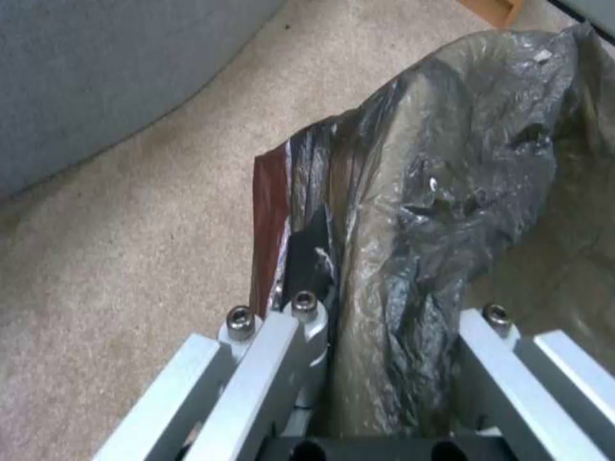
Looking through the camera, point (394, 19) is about seventy-two centimetres away.
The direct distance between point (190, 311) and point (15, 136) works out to twenty-four centimetres.
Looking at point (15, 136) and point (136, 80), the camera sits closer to point (15, 136).
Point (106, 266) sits thirty-eight centimetres from the camera.
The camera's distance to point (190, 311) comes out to thirty-eight centimetres.
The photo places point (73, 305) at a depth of thirty-five centimetres.
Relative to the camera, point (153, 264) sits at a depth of thirty-nine centimetres.
